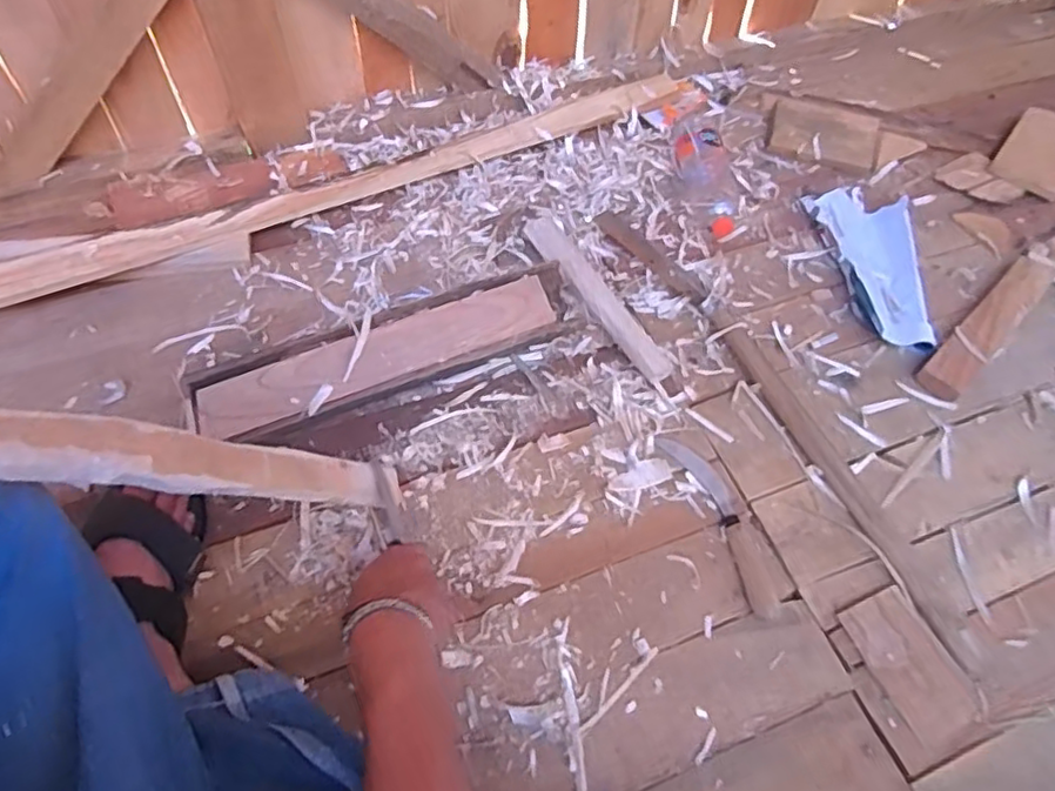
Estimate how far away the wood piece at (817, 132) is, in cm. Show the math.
Edge pixels: (769, 122), (877, 147)
True size ≈ 16.8 cm
Size in pixels = sqrt((877 - 769)^2 + (147 - 122)^2) = 111 px
Focal length ≈ 700 px
Depth = focal length * true size / size in pixels = 700 * 16.8 / 111 = 105.9 cm
